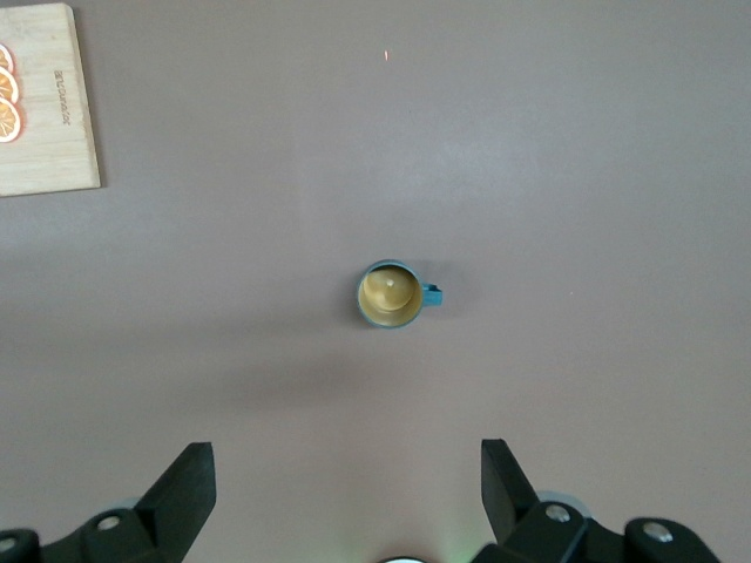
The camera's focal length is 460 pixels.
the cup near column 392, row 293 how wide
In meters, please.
about 0.089 meters
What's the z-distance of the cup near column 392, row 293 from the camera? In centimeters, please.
about 63.3 centimeters
